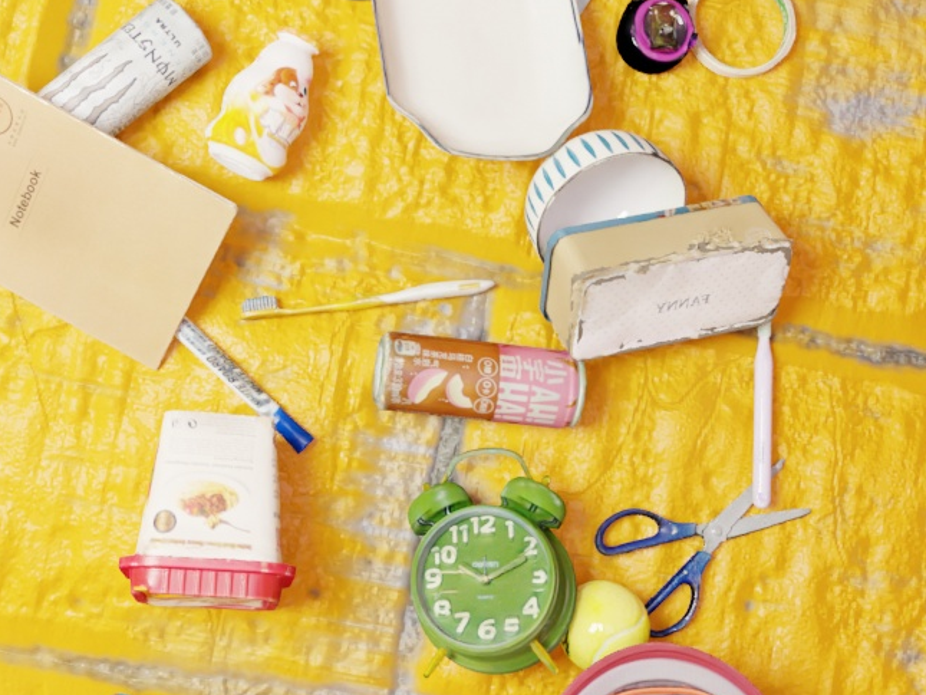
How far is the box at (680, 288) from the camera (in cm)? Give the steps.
Opposite edges: (541, 299), (792, 254)
Physical span across the view ≈ 18.3 cm
Apparent span = √((792 - 541)² + (299 - 254)²) = 255 px
Focal length ≈ 1320 px
Distance = focal length × physical span / apparent span = 1320 × 18.3 / 255 = 94.7 cm
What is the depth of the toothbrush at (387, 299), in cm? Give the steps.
Opposite edges: (241, 309), (493, 288)
Physical span across the view ≈ 18.7 cm
Apparent span = √((493 - 241)² + (309 - 288)²) = 253 px
Distance = focal length × physical span / apparent span = 1320 × 18.7 / 253 = 97.6 cm
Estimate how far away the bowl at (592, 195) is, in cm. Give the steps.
Opposite edges: (527, 234), (680, 174)
Physical span across the view ≈ 12.0 cm
Apparent span = √((680 - 527)² + (234 - 174)²) = 164 px
Distance = focal length × physical span / apparent span = 1320 × 12.0 / 164 = 96.6 cm
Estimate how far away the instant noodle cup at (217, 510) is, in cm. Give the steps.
Opposite edges: (206, 412), (206, 607)
Physical span across the view ≈ 13.4 cm
Apparent span = 607 - 412 = 195 px
Distance = focal length × physical span / apparent span = 1320 × 13.4 / 195 = 90.7 cm
